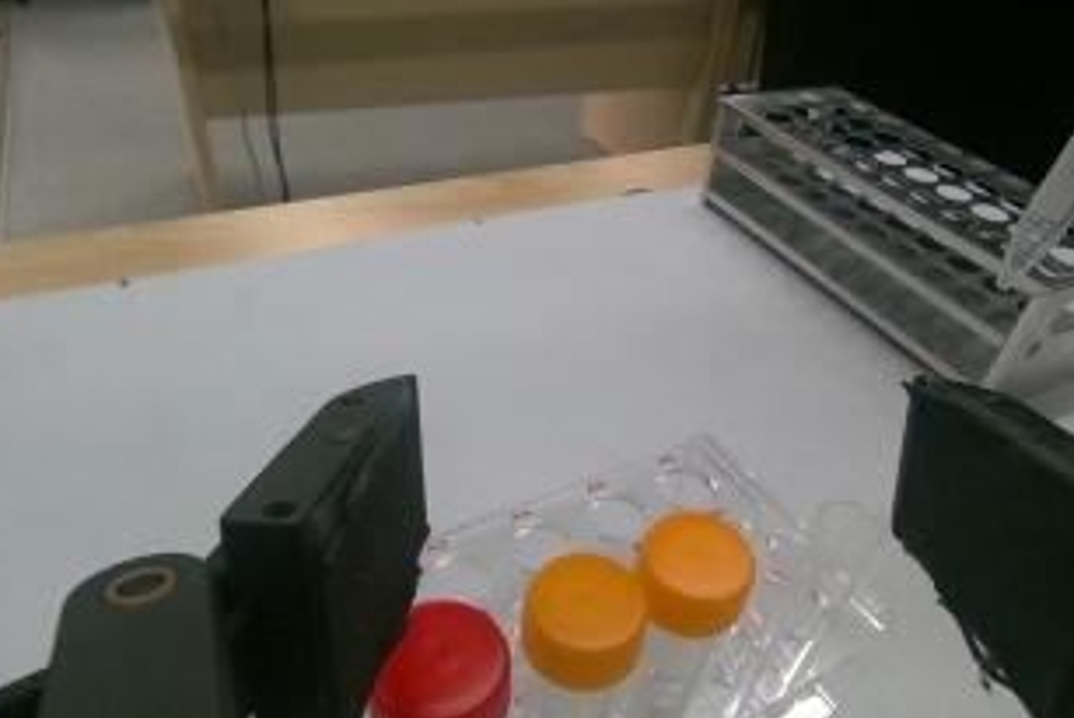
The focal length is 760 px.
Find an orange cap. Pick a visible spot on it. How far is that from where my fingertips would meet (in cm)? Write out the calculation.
Where the fingertips would meet: at (651, 430), depth ~ 11.2 cm
Orange cap: at (582, 600), depth ~ 12.5 cm
Forward = object depth - fingertip depth = 12.5 - 11.2 = 1.3 cm
Right of the fingertips ~ -1.0 cm
Down from the fingertips ~ 2.8 cm
Total distance = sqrt(forward**2 + right**2 + down**2) = sqrt(1.3**2 + (-1.0)**2 + 2.8**2) = 3.2 cm
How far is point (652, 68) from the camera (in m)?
1.73
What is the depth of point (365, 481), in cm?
7.8
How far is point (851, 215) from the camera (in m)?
0.44
